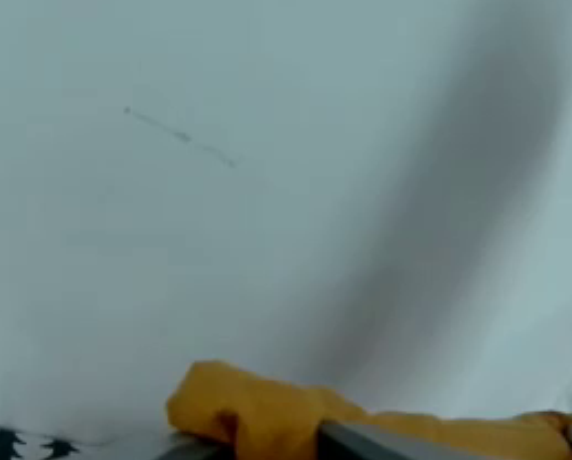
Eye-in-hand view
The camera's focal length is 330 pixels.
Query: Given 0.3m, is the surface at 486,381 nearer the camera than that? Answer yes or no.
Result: No.
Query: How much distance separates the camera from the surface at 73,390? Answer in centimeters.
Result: 28.0cm, roughly.
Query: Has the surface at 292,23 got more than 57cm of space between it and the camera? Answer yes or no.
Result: No.
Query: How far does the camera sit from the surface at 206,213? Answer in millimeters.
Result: The camera is 269mm from the surface at 206,213.
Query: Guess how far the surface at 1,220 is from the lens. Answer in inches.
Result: Estimated at 8.0in.
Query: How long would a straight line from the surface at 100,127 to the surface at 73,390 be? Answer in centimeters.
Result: About 26.0cm, straight-line.
